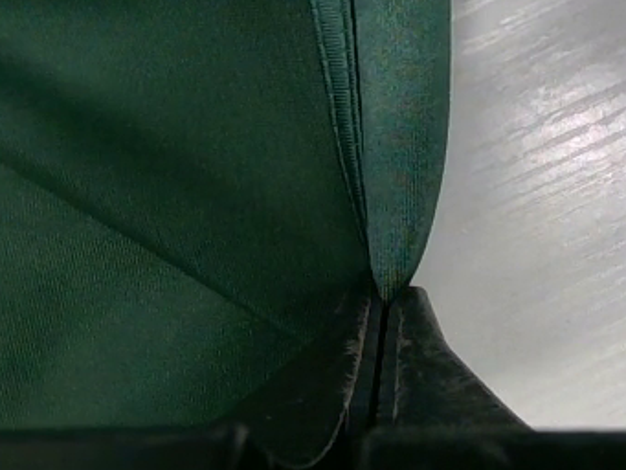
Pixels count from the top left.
1. What's the depth to the surface at <111, 340>? [cm] Digits only.
16
2. In this photo, does the surface at <164, 386> lie less than 10 cm from the point the shot was taken from? Reply YES or NO.
NO
3. What's the straight distance from the surface at <15, 111> over to the surface at <68, 316>? [cm] Digits only.
4
4. How far away from the viewer does the surface at <94, 206> sit? [cm] Digits only.
15
5. Hey, which is nearer the camera, the surface at <404, 414> or the surface at <68, 316>?
surface at <404, 414>
6. What distance is the surface at <261, 123> from the camera at? [cm] Digits only.
14
7. How far into the scene is the surface at <15, 111>, counting from the camera? [cm] Digits only.
14
8. Based on this photo, what's the distance between the surface at <261, 123> and the surface at <404, 414>? [cm] Digits only.
8
